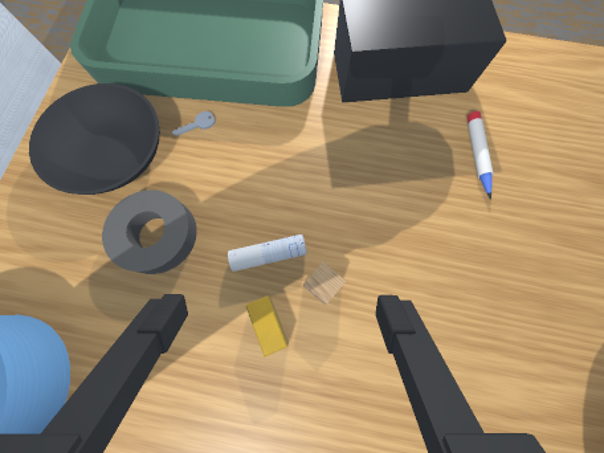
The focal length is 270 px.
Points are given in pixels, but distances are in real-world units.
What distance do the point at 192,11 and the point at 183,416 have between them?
41.2 cm

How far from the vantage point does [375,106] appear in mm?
287

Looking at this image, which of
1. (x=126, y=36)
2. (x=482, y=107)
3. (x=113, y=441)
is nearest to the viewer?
(x=113, y=441)

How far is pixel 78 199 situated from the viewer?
260 millimetres

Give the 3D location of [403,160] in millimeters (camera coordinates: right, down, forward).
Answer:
(101, -64, 269)

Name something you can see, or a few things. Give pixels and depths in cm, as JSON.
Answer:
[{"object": "bowl", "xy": [94, 139], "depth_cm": 27.4}, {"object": "key", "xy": [199, 122], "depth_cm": 28.0}, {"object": "battery", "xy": [266, 252], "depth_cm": 22.5}, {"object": "box", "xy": [415, 41], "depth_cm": 23.4}, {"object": "block", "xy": [266, 326], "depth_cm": 20.4}, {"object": "marker", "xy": [481, 150], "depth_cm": 25.8}]

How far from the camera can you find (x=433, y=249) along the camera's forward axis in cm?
24.3

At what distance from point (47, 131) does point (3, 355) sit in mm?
192

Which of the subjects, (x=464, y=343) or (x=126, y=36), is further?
(x=126, y=36)

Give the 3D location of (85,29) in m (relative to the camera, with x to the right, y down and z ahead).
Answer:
(-0.215, -0.195, 0.281)

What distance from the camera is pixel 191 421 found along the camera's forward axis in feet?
0.676

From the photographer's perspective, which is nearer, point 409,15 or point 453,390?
point 453,390

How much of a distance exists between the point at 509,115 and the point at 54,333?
18.55 inches

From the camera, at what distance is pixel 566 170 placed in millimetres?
264

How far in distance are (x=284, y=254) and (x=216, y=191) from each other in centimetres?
9.4

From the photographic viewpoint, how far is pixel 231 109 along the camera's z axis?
28.8cm

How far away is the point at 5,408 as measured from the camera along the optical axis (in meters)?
0.169

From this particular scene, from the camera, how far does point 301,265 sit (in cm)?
24.0
